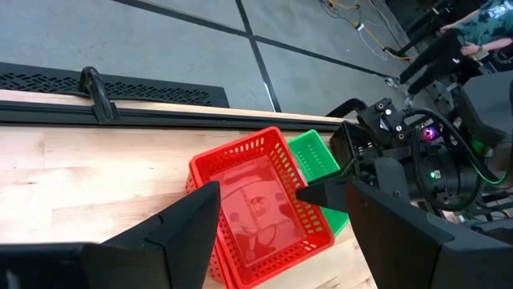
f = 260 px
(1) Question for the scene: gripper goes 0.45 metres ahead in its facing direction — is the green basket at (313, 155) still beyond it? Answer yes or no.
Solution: No.
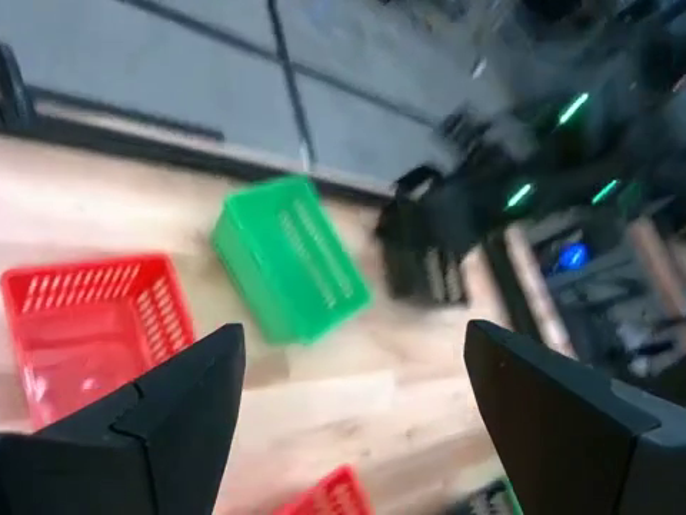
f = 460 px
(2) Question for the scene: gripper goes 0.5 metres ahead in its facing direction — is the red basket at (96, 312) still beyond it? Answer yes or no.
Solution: No.
